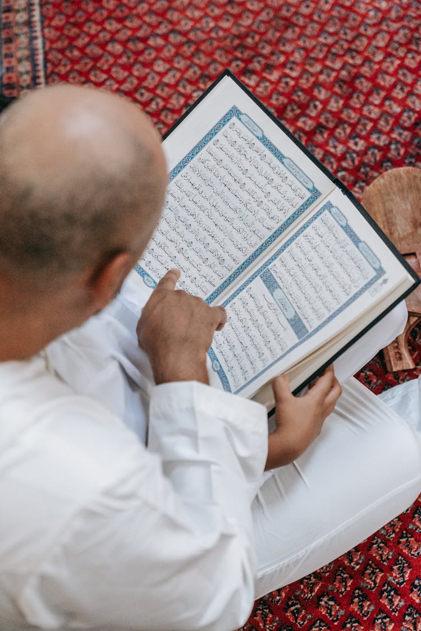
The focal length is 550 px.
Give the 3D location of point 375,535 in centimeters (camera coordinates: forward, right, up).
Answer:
(122, 37, -49)

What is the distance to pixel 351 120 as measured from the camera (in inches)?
64.0

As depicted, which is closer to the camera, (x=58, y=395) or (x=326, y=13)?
(x=58, y=395)

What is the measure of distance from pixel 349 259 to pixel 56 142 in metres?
0.46

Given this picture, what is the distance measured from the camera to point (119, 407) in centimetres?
76

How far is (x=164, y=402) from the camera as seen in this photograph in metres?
0.69

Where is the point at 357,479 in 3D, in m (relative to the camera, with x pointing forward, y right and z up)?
(0.90, 0.24, -0.27)

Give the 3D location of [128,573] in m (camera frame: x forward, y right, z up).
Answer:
(0.53, -0.08, -0.25)

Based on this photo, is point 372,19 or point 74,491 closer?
point 74,491

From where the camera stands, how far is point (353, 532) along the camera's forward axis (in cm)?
91

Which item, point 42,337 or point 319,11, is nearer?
point 42,337

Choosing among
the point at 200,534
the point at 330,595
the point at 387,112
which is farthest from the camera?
the point at 387,112

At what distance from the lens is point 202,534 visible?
57cm

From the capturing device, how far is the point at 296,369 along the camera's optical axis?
0.82 meters

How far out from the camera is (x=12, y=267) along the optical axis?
0.51 meters

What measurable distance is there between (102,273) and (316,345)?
1.19ft

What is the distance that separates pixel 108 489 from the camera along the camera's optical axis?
1.64ft

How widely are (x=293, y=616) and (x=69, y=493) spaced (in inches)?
35.5

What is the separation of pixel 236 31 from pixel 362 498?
60.6 inches

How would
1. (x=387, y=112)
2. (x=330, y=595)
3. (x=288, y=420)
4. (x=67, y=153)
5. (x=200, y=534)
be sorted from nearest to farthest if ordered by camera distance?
(x=67, y=153) < (x=200, y=534) < (x=288, y=420) < (x=330, y=595) < (x=387, y=112)

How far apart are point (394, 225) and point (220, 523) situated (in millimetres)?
900

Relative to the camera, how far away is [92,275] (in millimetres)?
550

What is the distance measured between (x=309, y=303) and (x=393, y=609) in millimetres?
769
